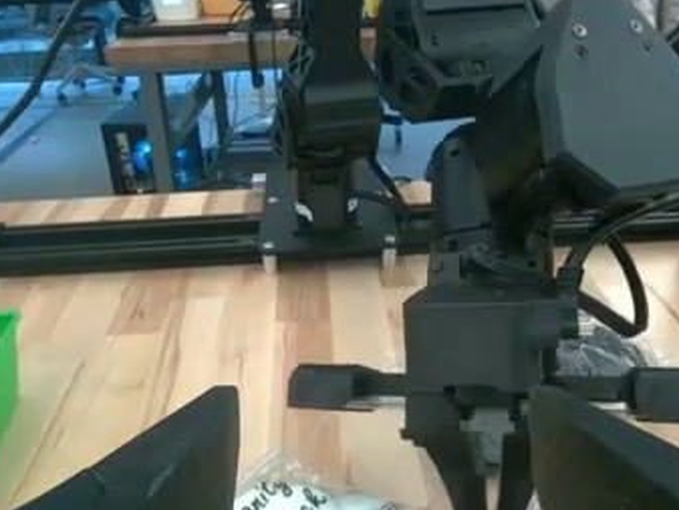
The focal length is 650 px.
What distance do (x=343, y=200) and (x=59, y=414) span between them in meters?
0.292

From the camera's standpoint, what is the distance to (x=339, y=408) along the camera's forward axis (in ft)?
0.964

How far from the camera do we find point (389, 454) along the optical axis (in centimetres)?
37.5

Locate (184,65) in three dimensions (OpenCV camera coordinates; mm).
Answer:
(-419, -509, 1794)

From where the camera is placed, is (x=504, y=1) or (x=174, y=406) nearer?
(x=504, y=1)

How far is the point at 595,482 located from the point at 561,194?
180mm

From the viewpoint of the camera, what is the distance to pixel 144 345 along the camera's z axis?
0.485 meters

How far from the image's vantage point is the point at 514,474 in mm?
271

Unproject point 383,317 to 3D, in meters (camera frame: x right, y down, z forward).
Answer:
(0.035, 0.049, 0.509)

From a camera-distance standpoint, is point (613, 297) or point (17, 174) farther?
point (17, 174)

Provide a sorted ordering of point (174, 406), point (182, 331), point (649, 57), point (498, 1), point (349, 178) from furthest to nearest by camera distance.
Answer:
point (349, 178) > point (182, 331) > point (174, 406) > point (498, 1) > point (649, 57)

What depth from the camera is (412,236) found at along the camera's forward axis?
0.602 m

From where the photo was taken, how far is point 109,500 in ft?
0.207

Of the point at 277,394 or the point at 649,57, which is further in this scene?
the point at 277,394

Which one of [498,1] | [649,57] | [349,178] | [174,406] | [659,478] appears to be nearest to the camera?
[659,478]

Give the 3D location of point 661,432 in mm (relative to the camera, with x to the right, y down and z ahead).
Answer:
(192, 106, 382)

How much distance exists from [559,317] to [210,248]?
41.3cm

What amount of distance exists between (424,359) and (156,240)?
433 millimetres

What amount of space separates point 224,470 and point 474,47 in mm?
257

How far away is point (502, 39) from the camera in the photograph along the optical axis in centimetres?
30.6

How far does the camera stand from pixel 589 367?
41.7 centimetres

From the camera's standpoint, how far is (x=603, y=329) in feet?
1.479

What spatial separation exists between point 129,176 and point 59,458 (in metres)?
2.237
